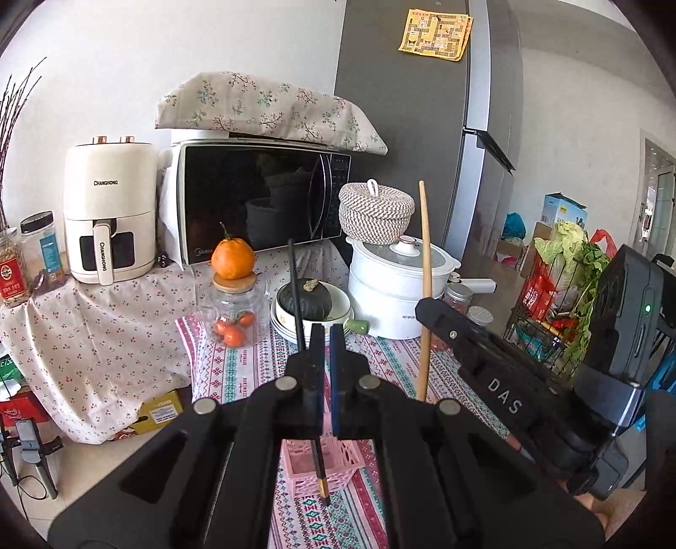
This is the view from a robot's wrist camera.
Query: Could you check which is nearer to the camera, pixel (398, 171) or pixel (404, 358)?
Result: Pixel (404, 358) is closest.
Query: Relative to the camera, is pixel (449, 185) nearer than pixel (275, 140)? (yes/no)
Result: no
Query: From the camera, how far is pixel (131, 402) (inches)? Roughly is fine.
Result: Roughly 16 in.
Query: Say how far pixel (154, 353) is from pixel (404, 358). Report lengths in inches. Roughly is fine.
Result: approx 23 in
